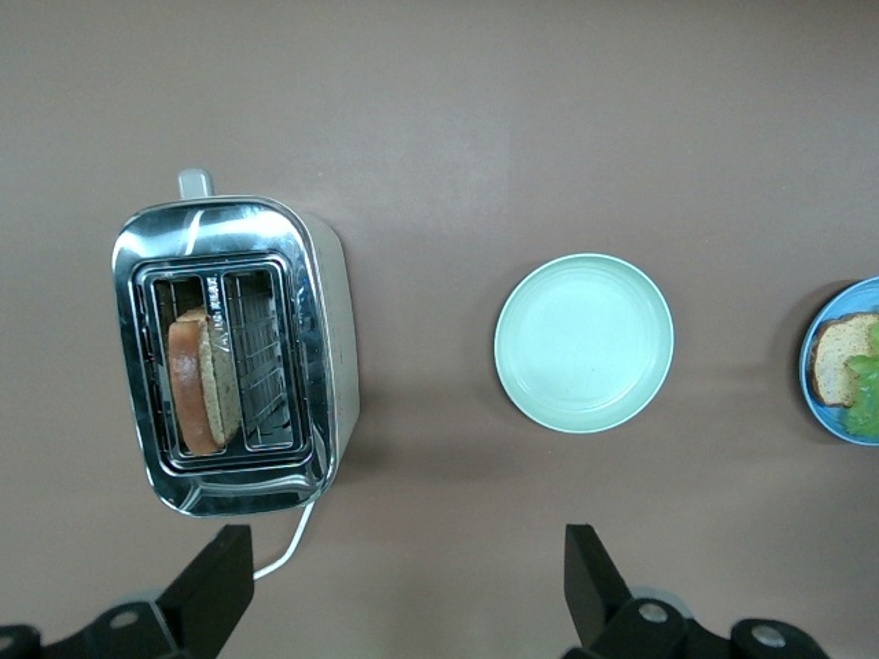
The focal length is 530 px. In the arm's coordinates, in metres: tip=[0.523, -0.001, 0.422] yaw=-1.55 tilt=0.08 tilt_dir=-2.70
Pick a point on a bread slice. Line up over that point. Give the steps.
Bread slice: at (199, 356)
Where the gripper would land: (421, 328)
Error right in the picture ≈ -0.153 m
Error up in the picture ≈ 0.016 m (measured parallel to the ground, though from here the point appears below the landing spot)
Picture right, in the arm's axes = (cos(yaw), sin(yaw)) = (cos(-1.55), sin(-1.55)) = (0.021, -1.000)
Picture up, in the arm's axes = (-sin(yaw), cos(yaw)) = (1.000, 0.021)
Move = error right * picture right + error up * picture up = -0.153 * (0.021, -1.000) + 0.016 * (1.000, 0.021) = (0.013, 0.153) m
New position = tip + move = (0.523, -0.001) + (0.013, 0.153) = (0.536, 0.152) m
Length of the move = sqrt(0.013^2 + 0.153^2) = 0.154 m
Already lined up (within 0.02 m)? 0.154 >= 0.02, so no
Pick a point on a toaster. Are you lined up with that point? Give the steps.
Toaster: at (257, 264)
Where the gripper would land: (421, 328)
Error right in the picture ≈ -0.118 m
Error up in the picture ≈ 0.078 m
Picture right, in the arm's axes = (cos(yaw), sin(yaw)) = (cos(-1.55), sin(-1.55)) = (0.021, -1.000)
Picture up, in the arm's axes = (-sin(yaw), cos(yaw)) = (1.000, 0.021)
Move = error right * picture right + error up * picture up = -0.118 * (0.021, -1.000) + 0.078 * (1.000, 0.021) = (0.076, 0.120) m
New position = tip + move = (0.523, -0.001) + (0.076, 0.120) = (0.599, 0.119) m
Length of the move = sqrt(0.076^2 + 0.120^2) = 0.142 m
Lined up (within 0.02 m)? 0.142 >= 0.02, so no
